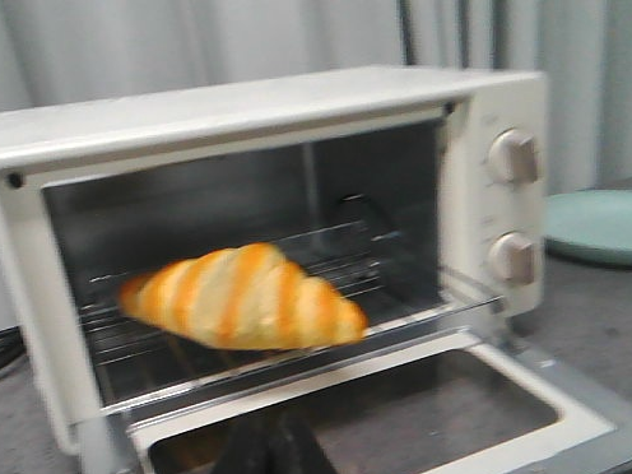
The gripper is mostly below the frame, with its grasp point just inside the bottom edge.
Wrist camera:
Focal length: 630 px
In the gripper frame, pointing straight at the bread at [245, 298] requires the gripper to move down.
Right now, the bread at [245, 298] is 21.8cm from the gripper tips.
